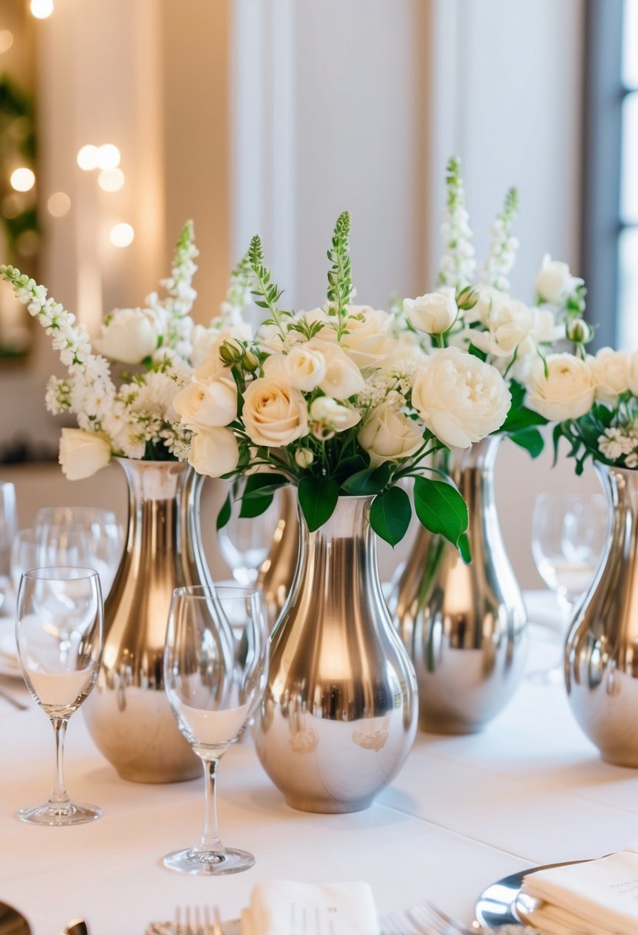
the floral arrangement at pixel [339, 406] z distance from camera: 121cm
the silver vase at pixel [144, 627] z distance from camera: 137cm
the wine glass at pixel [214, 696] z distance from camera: 120cm
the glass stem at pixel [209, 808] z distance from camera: 120cm
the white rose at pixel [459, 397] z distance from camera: 124cm
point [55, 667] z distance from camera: 126cm
